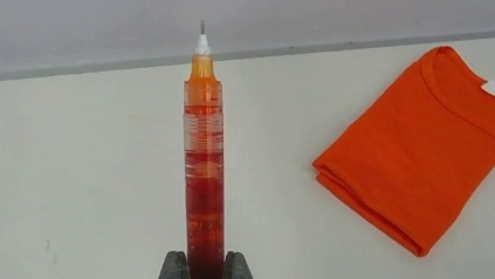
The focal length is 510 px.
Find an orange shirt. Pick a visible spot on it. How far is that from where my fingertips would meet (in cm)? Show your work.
Where the fingertips would meet: pixel (210, 263), depth ≈ 14.9 cm
Orange shirt: pixel (411, 160), depth ≈ 57.3 cm
Forward = object depth − fingertip depth = 57.3 − 14.9 = 42.4 cm
Right of the fingertips ≈ 22.2 cm
Down from the fingertips ≈ -6.4 cm
Straight-line distance = √(forward² + right² + down²) = √(42.4² + 22.2² + (-6.4)²) = 48.3 cm
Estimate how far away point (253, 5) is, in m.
0.644
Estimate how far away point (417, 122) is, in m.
0.605
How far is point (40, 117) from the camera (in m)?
0.578
